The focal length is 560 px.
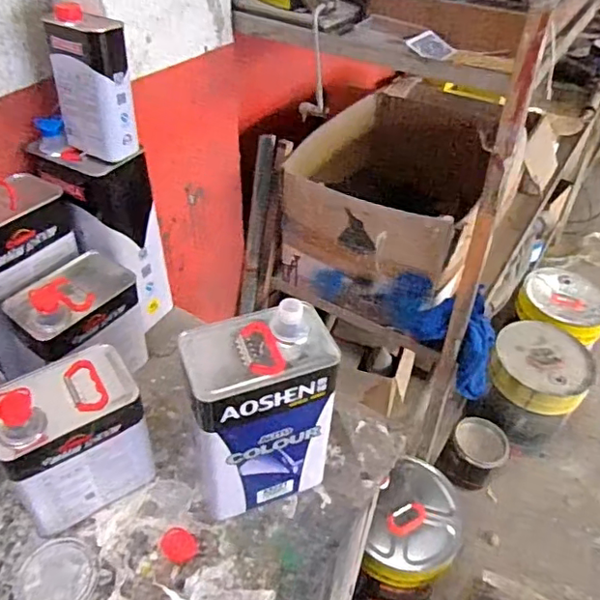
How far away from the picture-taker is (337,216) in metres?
1.083

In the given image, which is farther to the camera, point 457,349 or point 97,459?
point 457,349

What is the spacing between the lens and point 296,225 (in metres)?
1.153

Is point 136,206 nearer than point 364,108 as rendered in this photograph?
Yes

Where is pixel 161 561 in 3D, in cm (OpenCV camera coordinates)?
(-17.2, 32.3, 70.0)

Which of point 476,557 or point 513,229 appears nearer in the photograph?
point 513,229

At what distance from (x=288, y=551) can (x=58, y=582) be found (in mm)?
280

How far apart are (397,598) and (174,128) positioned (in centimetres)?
121.5

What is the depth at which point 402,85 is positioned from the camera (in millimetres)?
1468

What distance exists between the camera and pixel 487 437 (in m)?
1.631

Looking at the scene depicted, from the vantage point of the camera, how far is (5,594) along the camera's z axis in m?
0.657

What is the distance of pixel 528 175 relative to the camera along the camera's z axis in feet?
4.345

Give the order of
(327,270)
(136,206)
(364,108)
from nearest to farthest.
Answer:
(136,206), (327,270), (364,108)

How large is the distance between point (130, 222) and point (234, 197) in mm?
341

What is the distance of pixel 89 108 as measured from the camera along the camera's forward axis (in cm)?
74.4

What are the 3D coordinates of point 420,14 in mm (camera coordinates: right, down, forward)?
(239, -565, 1084)

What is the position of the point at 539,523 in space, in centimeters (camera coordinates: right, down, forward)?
(67.5, 62.7, 165.2)

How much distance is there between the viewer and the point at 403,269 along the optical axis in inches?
42.28

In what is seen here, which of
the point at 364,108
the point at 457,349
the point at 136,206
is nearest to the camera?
the point at 136,206

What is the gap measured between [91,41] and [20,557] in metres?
0.651

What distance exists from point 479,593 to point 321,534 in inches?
23.83

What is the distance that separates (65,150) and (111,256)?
174mm

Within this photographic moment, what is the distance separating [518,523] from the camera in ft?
5.398
